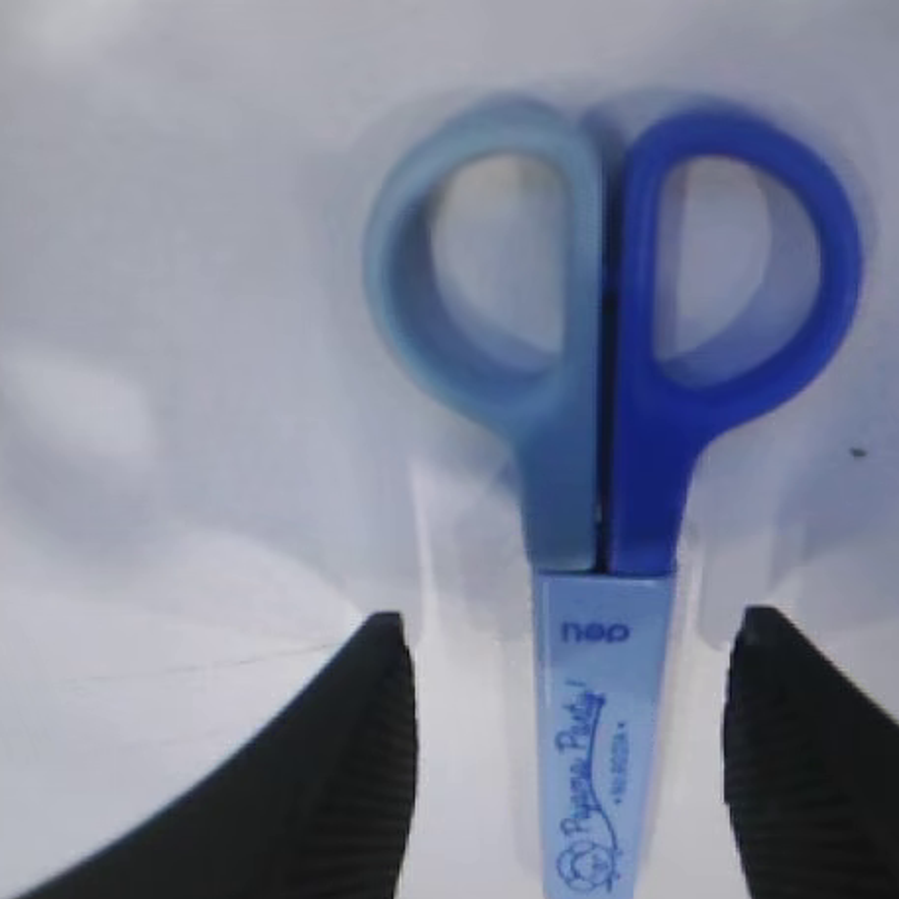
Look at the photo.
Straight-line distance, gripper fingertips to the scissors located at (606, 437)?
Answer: About 0.026 metres.
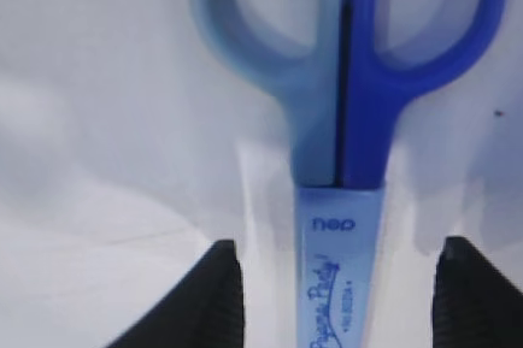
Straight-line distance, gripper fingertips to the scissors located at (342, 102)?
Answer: About 0.032 metres.
